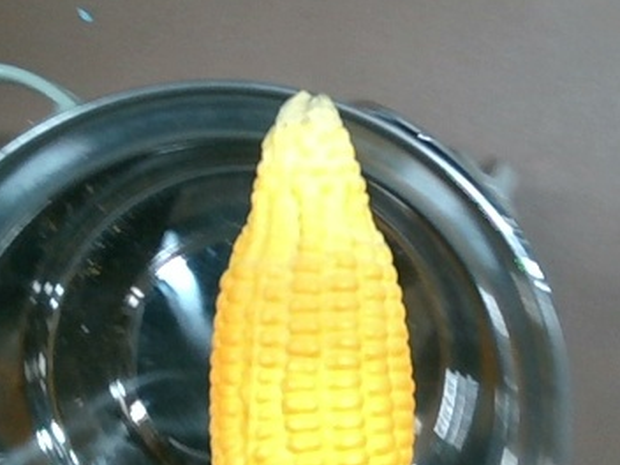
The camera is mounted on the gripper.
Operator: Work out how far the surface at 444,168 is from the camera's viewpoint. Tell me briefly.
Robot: Roughly 20.8cm.
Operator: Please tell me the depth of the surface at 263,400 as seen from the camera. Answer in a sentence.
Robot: It's about 12.6cm away.
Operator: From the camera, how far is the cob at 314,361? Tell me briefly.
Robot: Looks like 12.6cm.
